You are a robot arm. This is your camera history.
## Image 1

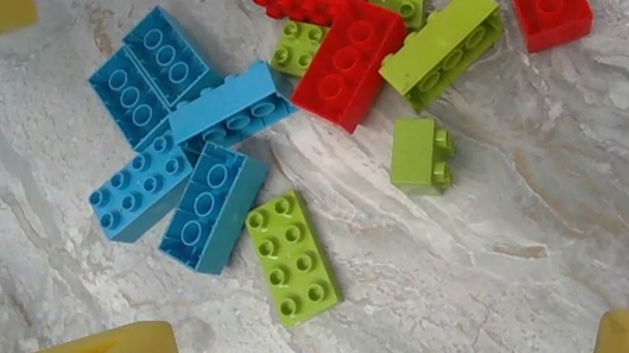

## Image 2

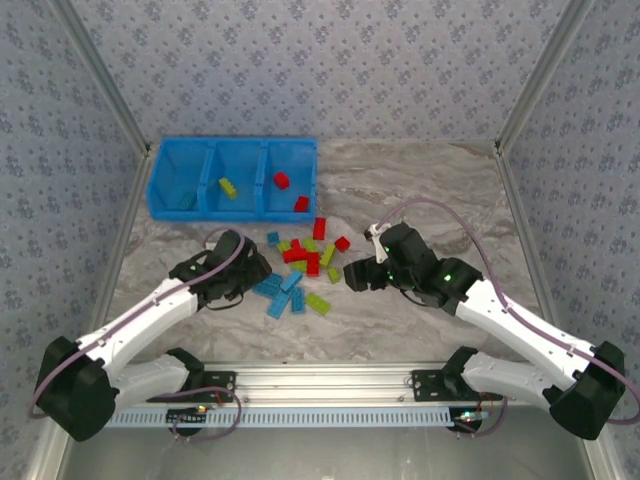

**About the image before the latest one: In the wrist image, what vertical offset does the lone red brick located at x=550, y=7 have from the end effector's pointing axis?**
Up 0.6 inches

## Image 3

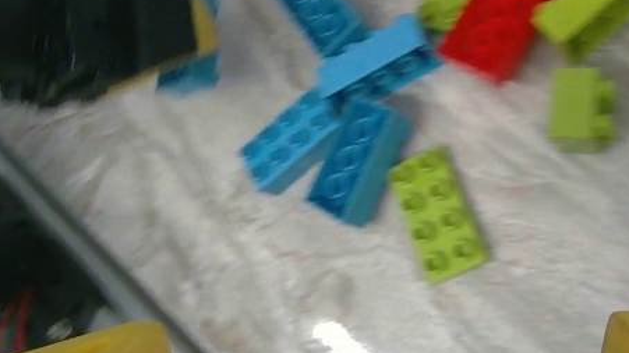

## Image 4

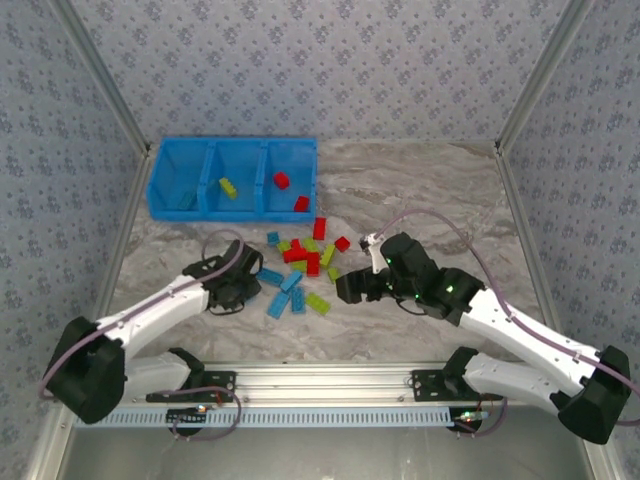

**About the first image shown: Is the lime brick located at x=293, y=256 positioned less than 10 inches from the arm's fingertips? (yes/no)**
Yes

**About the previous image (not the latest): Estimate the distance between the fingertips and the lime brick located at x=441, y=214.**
7.1 inches

